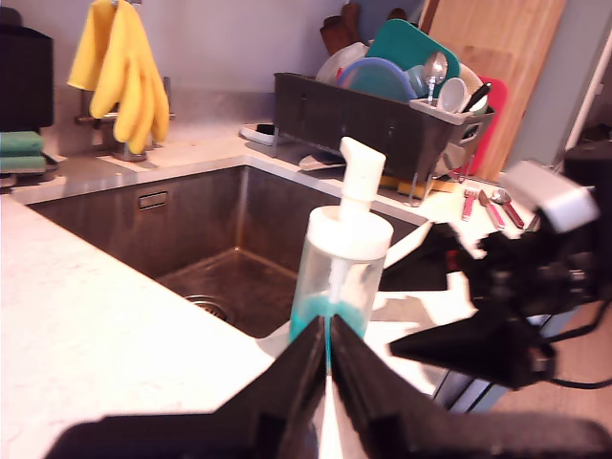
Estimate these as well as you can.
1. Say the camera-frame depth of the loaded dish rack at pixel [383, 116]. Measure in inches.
Somewhere near 27.1 in.
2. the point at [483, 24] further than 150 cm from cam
No.
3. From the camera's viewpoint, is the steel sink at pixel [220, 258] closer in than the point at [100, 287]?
No.
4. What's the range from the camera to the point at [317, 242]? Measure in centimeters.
The camera is 29.3 cm from the point at [317, 242].
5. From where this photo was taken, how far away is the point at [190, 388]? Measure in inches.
I'd estimate 11.2 in.
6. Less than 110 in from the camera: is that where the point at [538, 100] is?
Yes.
